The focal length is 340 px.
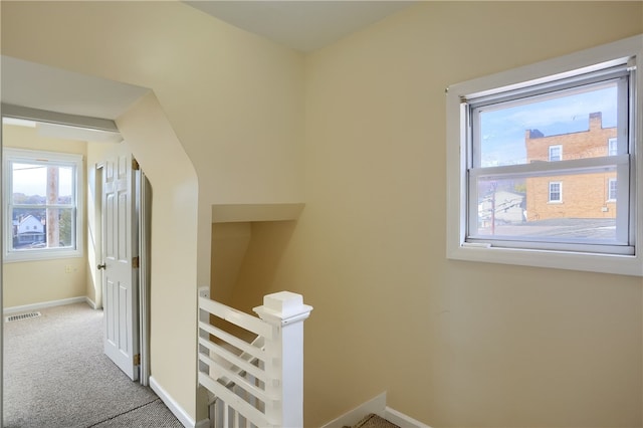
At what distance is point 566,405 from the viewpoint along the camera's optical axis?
59.0 inches

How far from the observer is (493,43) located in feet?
5.46

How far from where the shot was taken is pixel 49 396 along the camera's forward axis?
2.58m

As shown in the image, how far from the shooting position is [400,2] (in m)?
1.93

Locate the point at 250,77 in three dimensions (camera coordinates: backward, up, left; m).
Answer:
(-2.28, 0.92, 0.48)

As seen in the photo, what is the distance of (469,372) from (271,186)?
1.67 m

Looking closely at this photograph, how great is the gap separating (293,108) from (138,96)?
104 centimetres

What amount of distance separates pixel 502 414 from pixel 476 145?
137cm

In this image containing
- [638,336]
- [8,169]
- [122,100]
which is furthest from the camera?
[8,169]

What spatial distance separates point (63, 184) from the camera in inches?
192

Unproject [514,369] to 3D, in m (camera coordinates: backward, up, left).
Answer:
(-1.63, -0.75, -0.93)

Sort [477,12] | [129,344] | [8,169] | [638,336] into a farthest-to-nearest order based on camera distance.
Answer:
[8,169] > [129,344] > [477,12] > [638,336]

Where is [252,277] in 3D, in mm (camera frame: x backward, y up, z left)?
(-3199, -604, 652)

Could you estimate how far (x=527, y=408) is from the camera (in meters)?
1.59

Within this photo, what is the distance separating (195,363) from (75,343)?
2334 mm

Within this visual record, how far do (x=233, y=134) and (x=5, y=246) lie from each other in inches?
172

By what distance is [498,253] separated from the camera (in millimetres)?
1648

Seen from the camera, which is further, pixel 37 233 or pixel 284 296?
pixel 37 233

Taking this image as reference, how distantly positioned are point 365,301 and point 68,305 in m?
4.73

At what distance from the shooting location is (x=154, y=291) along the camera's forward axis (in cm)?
262

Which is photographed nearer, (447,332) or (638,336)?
(638,336)

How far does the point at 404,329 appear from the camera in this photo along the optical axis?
2.02m

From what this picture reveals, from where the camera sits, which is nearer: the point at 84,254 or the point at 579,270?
the point at 579,270
